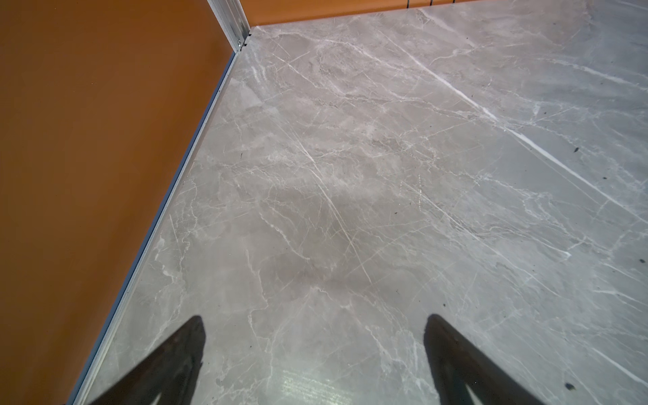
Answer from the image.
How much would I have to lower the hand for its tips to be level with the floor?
0.134 metres
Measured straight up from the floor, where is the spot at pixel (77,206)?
0.068 metres
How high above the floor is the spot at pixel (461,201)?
0.000 metres
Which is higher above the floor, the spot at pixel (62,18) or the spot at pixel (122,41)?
the spot at pixel (62,18)
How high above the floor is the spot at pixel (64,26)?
0.161 metres
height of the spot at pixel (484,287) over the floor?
0.000 metres
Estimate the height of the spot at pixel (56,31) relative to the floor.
0.162 metres
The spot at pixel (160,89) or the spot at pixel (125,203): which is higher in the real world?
the spot at pixel (160,89)
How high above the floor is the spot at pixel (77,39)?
0.148 metres
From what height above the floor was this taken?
0.240 metres
